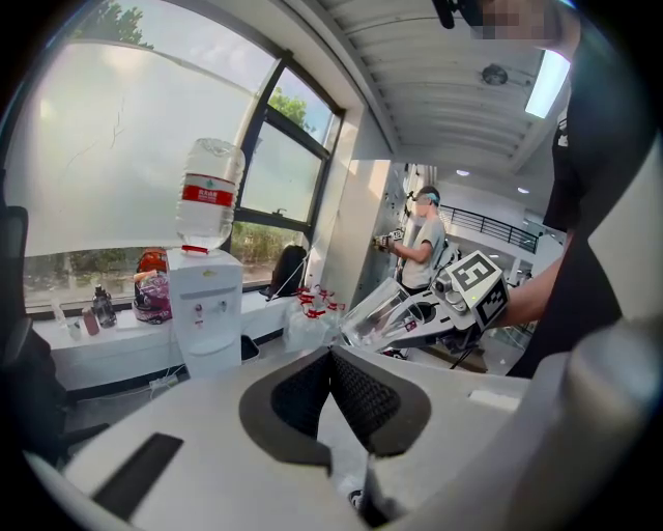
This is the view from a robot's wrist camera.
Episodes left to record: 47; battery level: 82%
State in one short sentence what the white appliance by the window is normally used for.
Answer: It is normally used for dispensing drinking water.
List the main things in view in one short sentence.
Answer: In view are a water dispenser with a large bottle on top, big windows, a windowsill with small bottles and a bag, a black chair, two people, and a handheld gripper with black-and-white markers.
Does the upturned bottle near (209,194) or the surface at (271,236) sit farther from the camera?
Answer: The surface at (271,236).
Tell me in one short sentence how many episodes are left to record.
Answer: There are 47 episodes left to record.
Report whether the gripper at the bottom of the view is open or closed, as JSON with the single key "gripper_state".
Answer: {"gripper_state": "open"}
